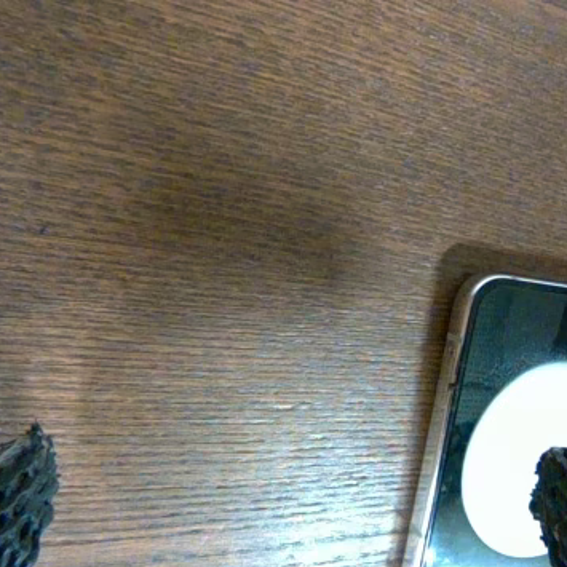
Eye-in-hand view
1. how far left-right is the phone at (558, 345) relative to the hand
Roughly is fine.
7 centimeters to the right or so.
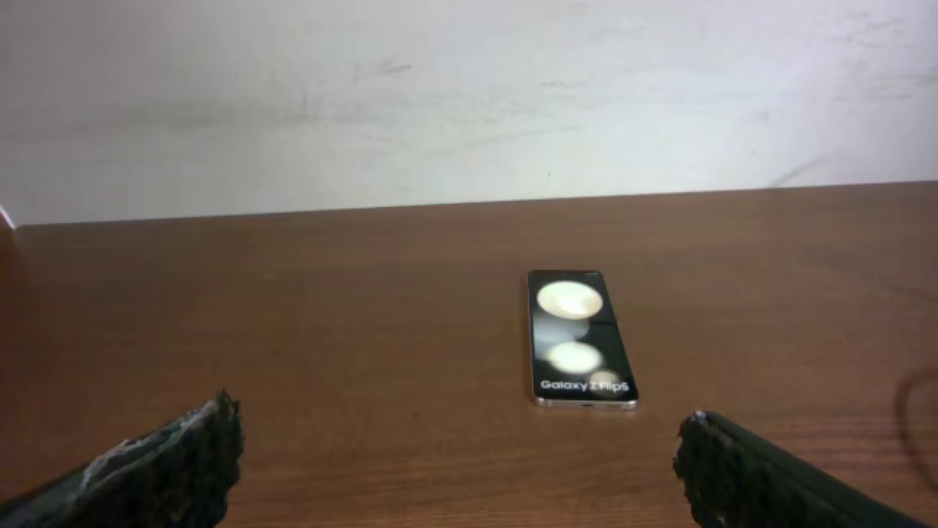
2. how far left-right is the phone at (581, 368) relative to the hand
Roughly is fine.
8 centimeters to the right or so.
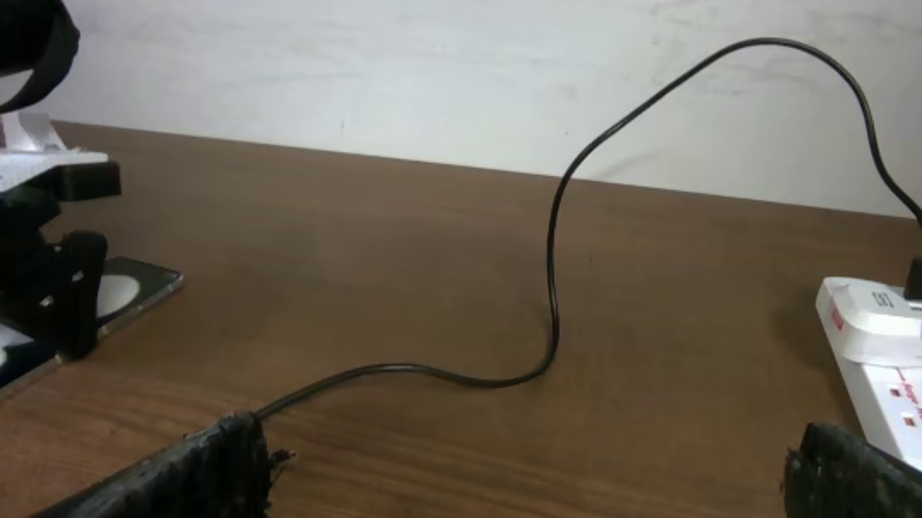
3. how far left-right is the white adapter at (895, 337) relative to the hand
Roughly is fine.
21 centimeters to the right or so.
